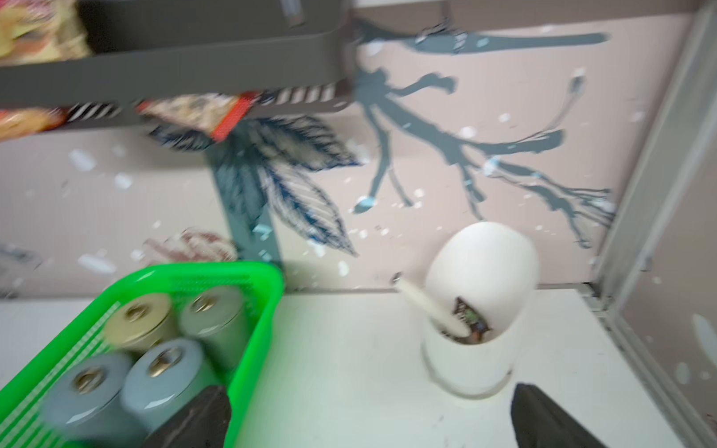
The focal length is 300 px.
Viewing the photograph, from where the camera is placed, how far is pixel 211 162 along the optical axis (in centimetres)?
48.8

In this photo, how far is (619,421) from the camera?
331mm

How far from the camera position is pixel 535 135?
43.4 cm

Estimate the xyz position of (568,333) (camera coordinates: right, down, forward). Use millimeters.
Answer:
(310, 151, 427)

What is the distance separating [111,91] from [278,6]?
0.561ft

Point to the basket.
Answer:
[198,272]

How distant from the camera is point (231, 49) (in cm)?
23.2

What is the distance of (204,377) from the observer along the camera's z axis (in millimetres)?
347

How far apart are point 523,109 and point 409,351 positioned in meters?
0.361

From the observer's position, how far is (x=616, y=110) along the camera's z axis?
40.6 centimetres

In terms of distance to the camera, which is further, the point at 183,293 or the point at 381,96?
the point at 183,293

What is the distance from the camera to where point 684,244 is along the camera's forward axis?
0.382m

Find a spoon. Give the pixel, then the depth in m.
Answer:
[429,305], 0.328 m

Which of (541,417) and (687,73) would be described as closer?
(541,417)

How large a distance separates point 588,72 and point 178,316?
64.2 cm

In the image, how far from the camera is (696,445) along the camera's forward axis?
33.9cm

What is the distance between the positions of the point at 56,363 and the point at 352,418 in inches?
14.28

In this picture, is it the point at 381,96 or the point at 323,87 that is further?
the point at 381,96

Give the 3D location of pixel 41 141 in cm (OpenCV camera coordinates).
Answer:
(-49.5, -12.0, 48.4)
